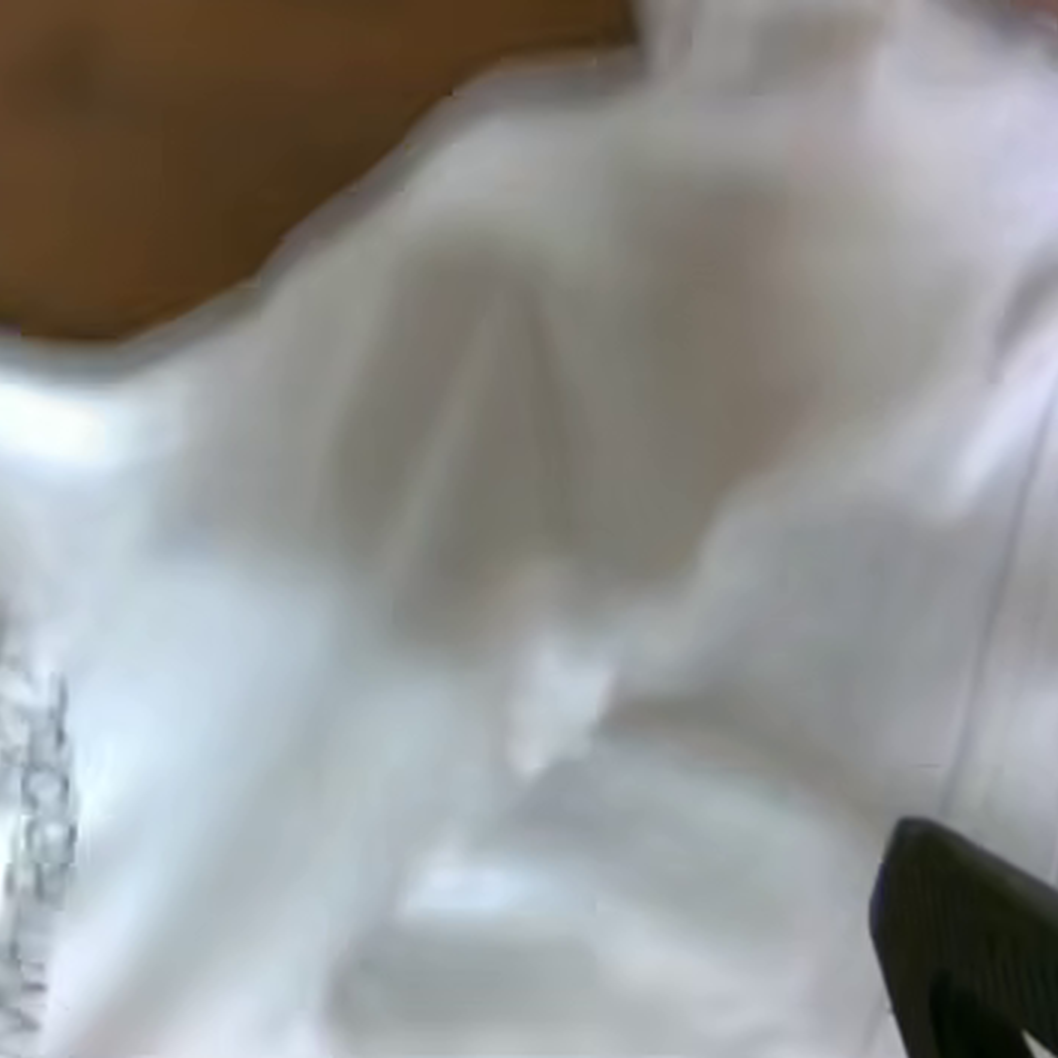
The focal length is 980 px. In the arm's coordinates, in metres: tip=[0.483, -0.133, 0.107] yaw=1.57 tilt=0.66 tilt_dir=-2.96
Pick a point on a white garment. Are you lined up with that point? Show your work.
White garment: pixel (421, 627)
Spot straight below the gripper: (475, 818)
Gap right in the picture ≈ -0.011 m
Gap up in the picture ≈ 0.041 m
Picture right, in the arm's axes = (cos(yaw), sin(yaw)) = (cos(1.57), sin(1.57)) = (0.001, 1.000)
Picture up, in the arm's axes = (-sin(yaw), cos(yaw)) = (-1.000, 0.001)
Move = gap right × picture right + gap up × picture up = -0.011 × (0.001, 1.000) + 0.041 × (-1.000, 0.001) = (-0.041, -0.011) m
Goal = tip + move = (0.483, -0.133) + (-0.041, -0.011) = (0.442, -0.144) m
Distance to move = √((-0.041)² + (-0.011)²) = 0.042 m
Lined up (within 0.02 m)? 0.042 ≥ 0.02, so no
